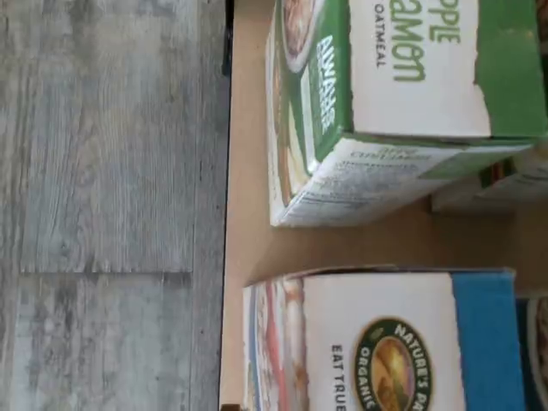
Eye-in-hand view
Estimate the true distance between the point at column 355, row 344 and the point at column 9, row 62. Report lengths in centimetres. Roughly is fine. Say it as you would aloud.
Forty-two centimetres.
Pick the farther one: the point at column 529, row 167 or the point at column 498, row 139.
The point at column 529, row 167.
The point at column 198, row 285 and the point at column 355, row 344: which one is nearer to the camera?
The point at column 355, row 344.
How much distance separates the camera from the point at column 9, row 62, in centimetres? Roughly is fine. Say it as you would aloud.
Forty-three centimetres.
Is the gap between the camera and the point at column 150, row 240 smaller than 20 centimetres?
No.
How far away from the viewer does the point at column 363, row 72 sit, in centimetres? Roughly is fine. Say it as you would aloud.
Fifteen centimetres.
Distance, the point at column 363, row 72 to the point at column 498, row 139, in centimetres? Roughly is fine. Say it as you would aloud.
Five centimetres.
